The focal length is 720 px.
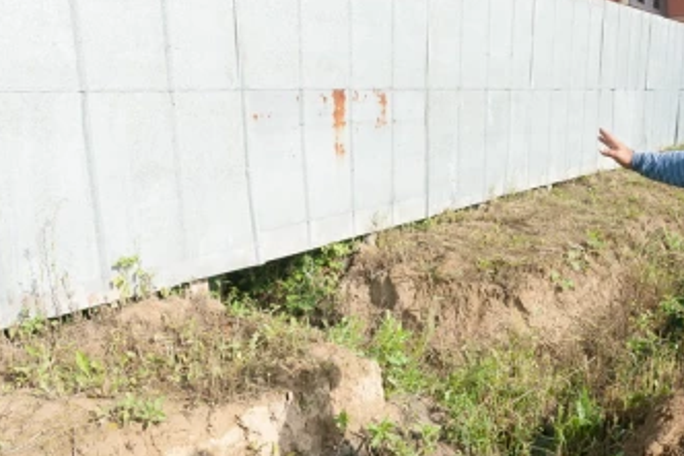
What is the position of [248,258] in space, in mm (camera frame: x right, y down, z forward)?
(-596, 208, 4744)

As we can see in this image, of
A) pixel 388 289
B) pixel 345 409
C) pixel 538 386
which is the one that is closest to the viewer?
pixel 345 409

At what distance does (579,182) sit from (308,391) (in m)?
6.06

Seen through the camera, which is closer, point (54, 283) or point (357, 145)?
point (54, 283)

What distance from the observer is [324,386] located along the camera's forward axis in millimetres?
3562

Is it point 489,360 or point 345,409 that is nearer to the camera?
point 345,409

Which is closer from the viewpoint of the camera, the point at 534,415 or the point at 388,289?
the point at 534,415

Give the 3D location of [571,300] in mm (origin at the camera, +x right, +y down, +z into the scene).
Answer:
(1760, 550, 5309)

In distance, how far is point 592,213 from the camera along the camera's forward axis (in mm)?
6920

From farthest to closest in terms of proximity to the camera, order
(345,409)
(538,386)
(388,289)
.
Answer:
(388,289) → (538,386) → (345,409)

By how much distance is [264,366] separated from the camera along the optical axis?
354 centimetres

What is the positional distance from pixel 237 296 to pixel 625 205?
4496 mm

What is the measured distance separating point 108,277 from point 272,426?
1.33 m

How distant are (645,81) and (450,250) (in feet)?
20.6

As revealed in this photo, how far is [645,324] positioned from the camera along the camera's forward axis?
207 inches

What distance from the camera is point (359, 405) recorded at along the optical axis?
3.70 m

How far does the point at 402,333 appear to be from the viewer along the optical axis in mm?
4739

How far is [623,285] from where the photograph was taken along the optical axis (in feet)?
18.7

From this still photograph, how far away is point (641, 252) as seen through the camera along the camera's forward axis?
6.29 metres

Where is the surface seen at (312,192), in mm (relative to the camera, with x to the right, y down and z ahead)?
(-198, -237, 5110)

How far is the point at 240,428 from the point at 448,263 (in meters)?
2.46

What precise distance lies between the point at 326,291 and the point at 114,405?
233cm

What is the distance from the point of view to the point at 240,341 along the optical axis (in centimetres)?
370
